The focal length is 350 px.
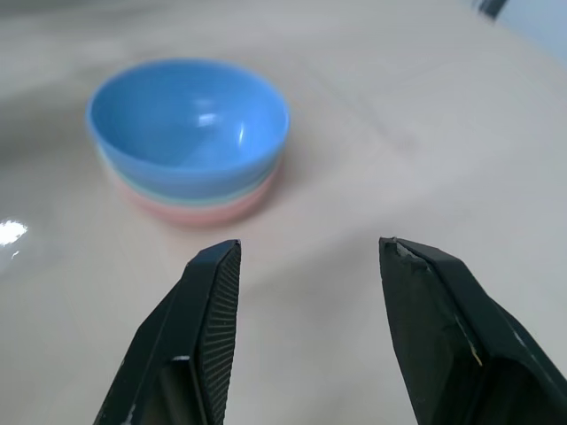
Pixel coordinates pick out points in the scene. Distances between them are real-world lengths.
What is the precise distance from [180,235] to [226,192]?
0.221ft

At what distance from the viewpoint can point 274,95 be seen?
27.8 cm

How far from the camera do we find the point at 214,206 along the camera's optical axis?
242 mm

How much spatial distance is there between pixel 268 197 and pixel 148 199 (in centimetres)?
10.8

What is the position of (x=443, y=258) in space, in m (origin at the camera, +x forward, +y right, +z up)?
(0.077, 0.036, -0.010)

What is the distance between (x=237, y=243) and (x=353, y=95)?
1.210ft

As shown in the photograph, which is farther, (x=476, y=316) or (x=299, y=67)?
(x=299, y=67)

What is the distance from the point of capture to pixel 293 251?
10.88 inches

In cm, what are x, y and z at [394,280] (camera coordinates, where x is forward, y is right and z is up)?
(8.9, 3.0, -1.7)

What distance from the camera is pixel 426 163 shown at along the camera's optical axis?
1.228ft

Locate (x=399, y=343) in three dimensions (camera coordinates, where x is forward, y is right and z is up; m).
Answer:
(0.084, 0.029, -0.032)

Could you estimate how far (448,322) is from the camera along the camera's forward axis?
63mm

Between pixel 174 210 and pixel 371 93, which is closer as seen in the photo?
pixel 174 210

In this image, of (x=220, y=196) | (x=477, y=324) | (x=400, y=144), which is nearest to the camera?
(x=477, y=324)

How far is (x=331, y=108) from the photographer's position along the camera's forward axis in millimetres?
398

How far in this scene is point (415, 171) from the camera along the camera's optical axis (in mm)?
365

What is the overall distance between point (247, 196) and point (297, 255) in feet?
0.20

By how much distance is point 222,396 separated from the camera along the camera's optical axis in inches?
2.90

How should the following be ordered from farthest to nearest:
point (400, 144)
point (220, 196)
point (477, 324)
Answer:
point (400, 144)
point (220, 196)
point (477, 324)

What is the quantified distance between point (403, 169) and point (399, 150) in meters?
0.03

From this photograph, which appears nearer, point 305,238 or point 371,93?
point 305,238

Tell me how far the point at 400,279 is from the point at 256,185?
18.3 cm

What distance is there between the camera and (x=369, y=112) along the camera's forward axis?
407 millimetres
